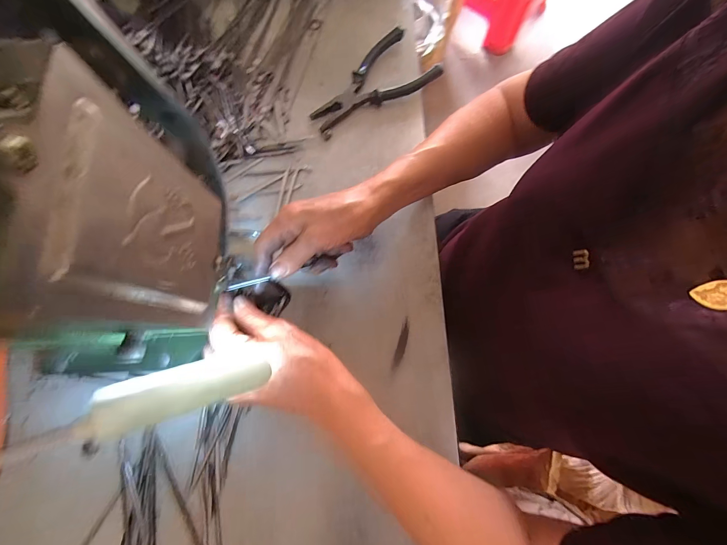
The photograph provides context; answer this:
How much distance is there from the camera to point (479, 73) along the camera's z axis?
144.5cm

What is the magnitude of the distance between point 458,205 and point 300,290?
0.332 m

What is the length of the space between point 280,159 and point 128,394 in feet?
1.024

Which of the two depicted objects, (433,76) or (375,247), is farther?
(433,76)

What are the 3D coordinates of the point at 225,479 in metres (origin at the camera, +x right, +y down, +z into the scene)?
(-0.139, 0.208, 0.307)

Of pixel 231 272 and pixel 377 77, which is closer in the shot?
pixel 231 272

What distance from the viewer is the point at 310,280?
34.7 centimetres

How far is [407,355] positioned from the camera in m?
0.337

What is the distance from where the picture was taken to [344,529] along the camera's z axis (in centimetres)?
29.7

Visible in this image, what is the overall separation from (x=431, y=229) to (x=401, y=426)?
0.221 meters

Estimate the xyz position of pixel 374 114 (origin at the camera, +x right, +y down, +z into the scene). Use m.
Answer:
(0.015, -0.210, 0.406)

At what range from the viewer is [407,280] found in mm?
355

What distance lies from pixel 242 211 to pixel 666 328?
38.4cm

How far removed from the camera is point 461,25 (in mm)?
1305

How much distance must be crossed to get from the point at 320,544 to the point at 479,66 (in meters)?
1.775

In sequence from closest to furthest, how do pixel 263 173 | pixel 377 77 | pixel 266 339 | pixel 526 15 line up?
1. pixel 266 339
2. pixel 263 173
3. pixel 377 77
4. pixel 526 15

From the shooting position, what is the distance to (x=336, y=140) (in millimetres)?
396

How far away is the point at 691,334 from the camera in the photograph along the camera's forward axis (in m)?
0.143

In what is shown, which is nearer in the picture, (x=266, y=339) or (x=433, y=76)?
(x=266, y=339)

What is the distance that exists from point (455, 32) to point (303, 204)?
1.491 metres

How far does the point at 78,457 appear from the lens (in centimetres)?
31.2

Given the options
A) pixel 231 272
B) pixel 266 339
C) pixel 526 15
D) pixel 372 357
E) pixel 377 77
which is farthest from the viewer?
pixel 526 15

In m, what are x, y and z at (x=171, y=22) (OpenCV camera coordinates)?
(-0.276, -0.358, 0.439)
